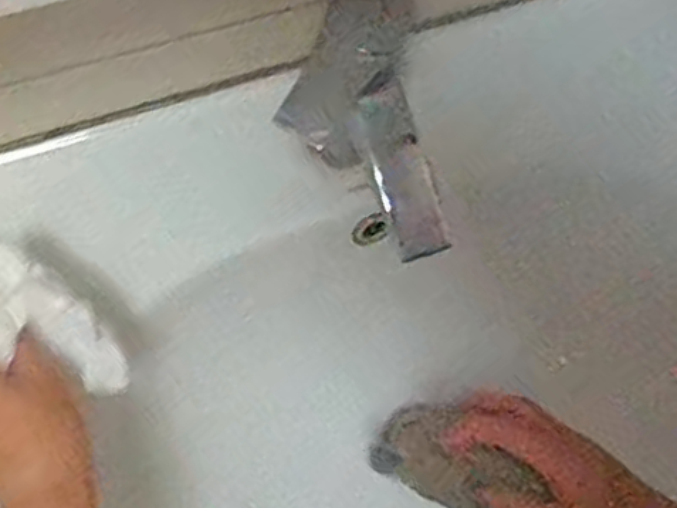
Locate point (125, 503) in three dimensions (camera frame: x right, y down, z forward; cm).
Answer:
(-16.0, 18.7, 63.6)

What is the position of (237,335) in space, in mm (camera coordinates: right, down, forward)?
(-80, 65, 678)

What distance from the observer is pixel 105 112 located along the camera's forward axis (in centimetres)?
62.4

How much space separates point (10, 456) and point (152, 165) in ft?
0.925

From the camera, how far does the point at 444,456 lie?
1.646 ft

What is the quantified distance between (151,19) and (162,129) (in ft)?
0.263

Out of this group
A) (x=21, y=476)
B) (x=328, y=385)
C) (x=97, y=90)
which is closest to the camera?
(x=21, y=476)

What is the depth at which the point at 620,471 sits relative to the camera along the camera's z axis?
19.33 inches

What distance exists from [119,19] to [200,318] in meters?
0.234

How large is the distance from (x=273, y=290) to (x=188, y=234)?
8.0 centimetres

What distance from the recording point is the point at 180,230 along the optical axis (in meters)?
0.655

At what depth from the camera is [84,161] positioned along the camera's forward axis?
24.60 inches

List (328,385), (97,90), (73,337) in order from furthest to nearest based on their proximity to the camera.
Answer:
(328,385)
(97,90)
(73,337)

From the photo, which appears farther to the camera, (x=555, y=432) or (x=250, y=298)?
(x=250, y=298)

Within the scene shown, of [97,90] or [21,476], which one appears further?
[97,90]

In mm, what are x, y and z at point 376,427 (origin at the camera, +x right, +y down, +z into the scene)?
(30, 137, 680)

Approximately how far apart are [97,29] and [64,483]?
0.345 m

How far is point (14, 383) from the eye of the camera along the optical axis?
42.5cm

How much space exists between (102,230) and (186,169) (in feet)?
0.256

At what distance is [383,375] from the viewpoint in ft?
2.266

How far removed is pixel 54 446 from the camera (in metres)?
0.420

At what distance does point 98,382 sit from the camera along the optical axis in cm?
47.5

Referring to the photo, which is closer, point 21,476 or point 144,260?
point 21,476
